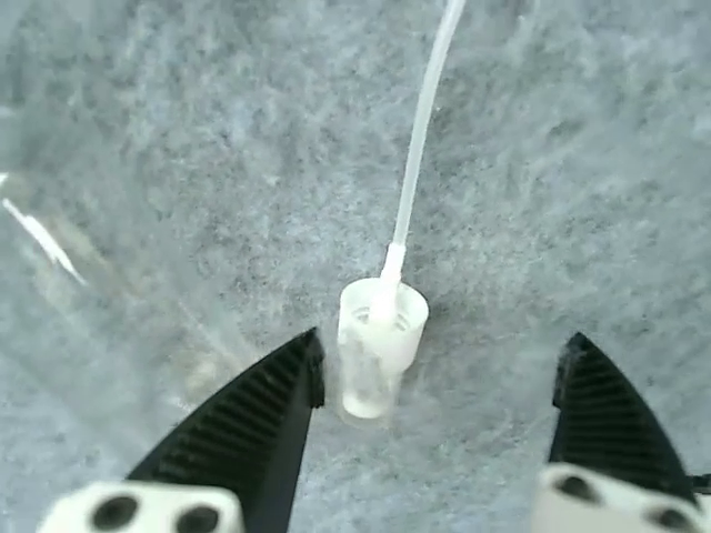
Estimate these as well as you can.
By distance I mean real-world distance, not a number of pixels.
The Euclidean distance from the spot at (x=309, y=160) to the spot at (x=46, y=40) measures 6.1 cm.
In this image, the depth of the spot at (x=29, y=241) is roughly 13.1 cm.
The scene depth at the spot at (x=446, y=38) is 10.9 cm.
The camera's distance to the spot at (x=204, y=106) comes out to 11.5 cm.
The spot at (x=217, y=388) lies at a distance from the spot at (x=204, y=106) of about 8.8 cm.
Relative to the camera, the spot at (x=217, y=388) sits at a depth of 16.0 cm.
